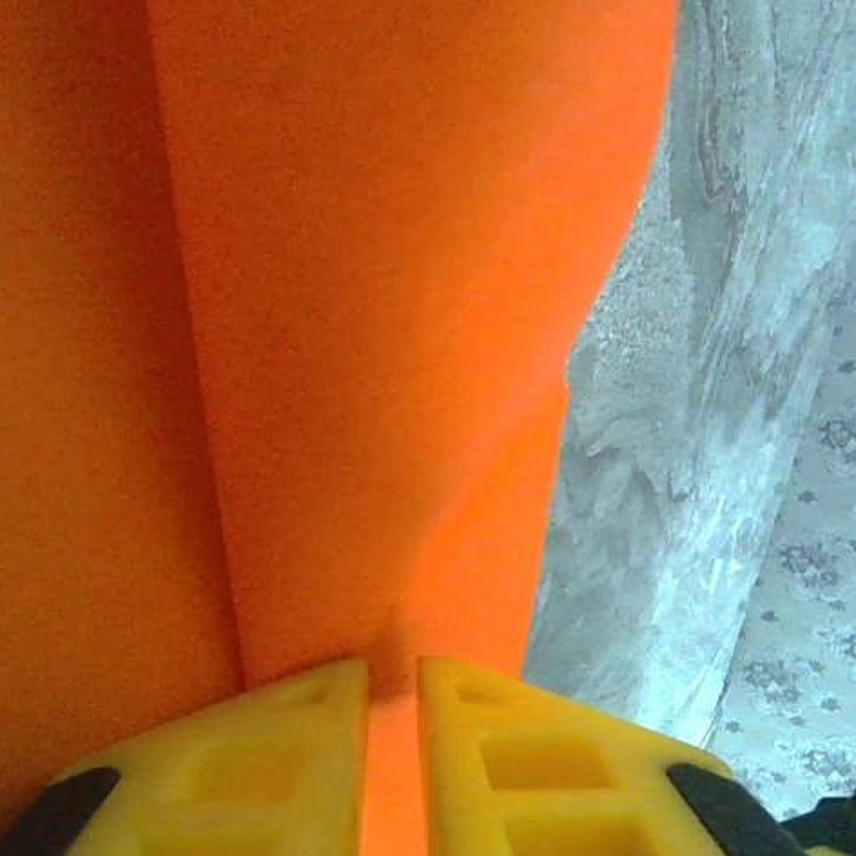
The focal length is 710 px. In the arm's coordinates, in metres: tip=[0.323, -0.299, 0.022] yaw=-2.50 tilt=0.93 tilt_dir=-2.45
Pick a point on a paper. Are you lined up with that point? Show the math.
Paper: pixel (369, 320)
Where the gripper would land, going straight down: (384, 695)
Offset right in the picture ≈ -0.001 m
Offset up in the picture ≈ 0.051 m
Picture right, in the arm's axes = (cos(yaw), sin(yaw)) = (cos(-2.50), sin(-2.50)) = (-0.801, -0.598)
Picture up, in the arm's axes = (-sin(yaw), cos(yaw)) = (0.598, -0.801)
Move = offset right × picture right + offset up × picture up = -0.001 × (-0.801, -0.598) + 0.051 × (0.598, -0.801) = (0.031, -0.040) m
Target = tip + move = (0.323, -0.299) + (0.031, -0.040) = (0.354, -0.339) m
Distance to move = √(0.031² + (-0.040)²) = 0.051 m
Lined up (within 0.02 m)? 0.051 ≥ 0.02, so no
